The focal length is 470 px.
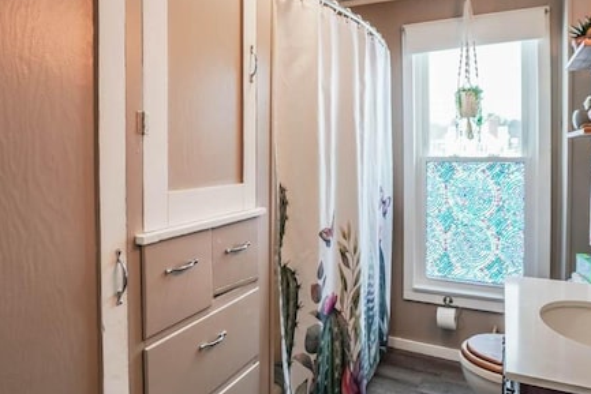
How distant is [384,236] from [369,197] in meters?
0.48

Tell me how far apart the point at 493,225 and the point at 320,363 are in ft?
4.95

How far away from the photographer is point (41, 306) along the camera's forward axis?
0.86 meters

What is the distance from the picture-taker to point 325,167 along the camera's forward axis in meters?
2.01

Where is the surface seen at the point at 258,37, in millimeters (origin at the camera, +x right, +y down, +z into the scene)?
(-125, -534, 1571)

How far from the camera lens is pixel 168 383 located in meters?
1.17

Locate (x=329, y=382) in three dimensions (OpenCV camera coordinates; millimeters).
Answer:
(144, 808, 2081)

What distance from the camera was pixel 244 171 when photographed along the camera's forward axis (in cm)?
150

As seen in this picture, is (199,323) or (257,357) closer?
(199,323)

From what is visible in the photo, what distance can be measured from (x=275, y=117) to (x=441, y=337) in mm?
2006

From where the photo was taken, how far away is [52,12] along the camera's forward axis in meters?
0.85

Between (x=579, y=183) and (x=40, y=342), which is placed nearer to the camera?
(x=40, y=342)

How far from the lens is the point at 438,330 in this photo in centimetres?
304

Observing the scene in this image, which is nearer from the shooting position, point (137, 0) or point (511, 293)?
point (137, 0)

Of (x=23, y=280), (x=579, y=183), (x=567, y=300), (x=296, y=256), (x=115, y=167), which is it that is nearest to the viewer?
(x=23, y=280)

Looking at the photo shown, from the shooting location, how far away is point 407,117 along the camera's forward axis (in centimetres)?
302

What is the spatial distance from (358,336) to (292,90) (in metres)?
1.22

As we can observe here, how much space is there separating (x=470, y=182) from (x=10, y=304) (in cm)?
269

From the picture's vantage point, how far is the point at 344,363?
2183mm

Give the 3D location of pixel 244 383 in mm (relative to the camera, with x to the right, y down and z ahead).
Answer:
(-166, 605, 1526)

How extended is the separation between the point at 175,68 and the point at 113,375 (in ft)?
2.44

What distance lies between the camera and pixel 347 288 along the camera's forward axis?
2219 millimetres

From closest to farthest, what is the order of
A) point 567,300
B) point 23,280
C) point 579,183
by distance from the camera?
1. point 23,280
2. point 567,300
3. point 579,183
